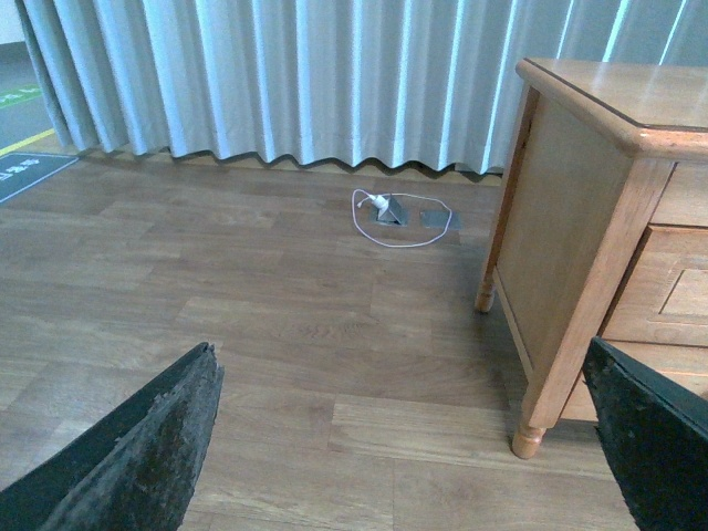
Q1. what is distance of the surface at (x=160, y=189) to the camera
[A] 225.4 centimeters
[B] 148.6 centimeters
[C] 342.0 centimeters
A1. [B] 148.6 centimeters

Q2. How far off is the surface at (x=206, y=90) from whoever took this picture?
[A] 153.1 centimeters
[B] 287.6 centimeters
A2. [A] 153.1 centimeters

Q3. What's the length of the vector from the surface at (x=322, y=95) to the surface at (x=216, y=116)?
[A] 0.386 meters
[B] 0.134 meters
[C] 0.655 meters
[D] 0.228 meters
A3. [A] 0.386 meters

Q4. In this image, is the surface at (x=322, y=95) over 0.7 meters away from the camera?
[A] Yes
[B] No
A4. [A] Yes

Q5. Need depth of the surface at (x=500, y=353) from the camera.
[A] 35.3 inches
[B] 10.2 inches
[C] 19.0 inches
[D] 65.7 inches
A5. [A] 35.3 inches

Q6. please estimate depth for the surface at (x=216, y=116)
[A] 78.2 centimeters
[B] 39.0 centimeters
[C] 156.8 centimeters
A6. [C] 156.8 centimeters

